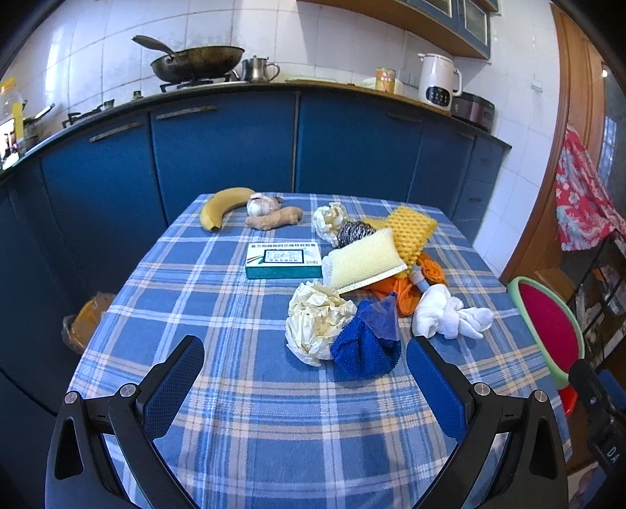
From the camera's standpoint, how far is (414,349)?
0.331 feet

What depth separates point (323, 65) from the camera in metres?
0.858

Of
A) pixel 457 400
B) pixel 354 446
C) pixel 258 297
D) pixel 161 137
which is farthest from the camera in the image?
pixel 161 137

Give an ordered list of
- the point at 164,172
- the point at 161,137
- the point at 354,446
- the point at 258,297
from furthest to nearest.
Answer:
the point at 164,172
the point at 161,137
the point at 258,297
the point at 354,446

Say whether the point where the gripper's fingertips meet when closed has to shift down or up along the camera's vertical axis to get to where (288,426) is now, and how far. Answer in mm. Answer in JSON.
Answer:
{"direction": "down", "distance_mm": 85}

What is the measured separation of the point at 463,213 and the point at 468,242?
911mm

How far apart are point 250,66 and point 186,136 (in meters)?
0.524

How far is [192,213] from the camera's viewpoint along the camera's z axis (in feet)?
1.361

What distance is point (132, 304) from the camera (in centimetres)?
23.0

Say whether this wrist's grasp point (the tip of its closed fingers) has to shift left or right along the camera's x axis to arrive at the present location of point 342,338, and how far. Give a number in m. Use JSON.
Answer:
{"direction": "right", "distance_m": 0.027}

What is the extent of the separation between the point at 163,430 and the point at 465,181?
4.252 ft

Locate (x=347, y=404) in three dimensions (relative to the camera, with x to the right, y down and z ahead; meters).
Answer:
(0.032, 0.111, 0.171)

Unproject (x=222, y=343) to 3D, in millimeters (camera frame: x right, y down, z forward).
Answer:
(-80, 71, 209)

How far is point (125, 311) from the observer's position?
0.220 meters

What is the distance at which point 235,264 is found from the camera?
303mm

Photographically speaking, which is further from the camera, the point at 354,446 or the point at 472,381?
the point at 472,381

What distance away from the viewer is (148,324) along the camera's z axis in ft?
0.696

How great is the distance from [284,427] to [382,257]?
0.600ft

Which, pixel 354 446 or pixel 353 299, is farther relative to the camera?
pixel 353 299

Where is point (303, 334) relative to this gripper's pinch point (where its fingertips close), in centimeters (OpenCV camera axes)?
(-0.3, 1.7, 5.4)

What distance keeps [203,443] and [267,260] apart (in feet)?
0.678

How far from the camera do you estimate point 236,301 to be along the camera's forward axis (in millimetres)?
252

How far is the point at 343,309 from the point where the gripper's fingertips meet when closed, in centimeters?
7.9

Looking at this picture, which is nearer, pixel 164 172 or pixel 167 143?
pixel 167 143

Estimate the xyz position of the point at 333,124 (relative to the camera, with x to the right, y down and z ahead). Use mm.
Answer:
(75, -407, 599)

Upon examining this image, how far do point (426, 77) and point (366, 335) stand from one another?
1152 millimetres

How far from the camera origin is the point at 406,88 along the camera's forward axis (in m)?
1.034
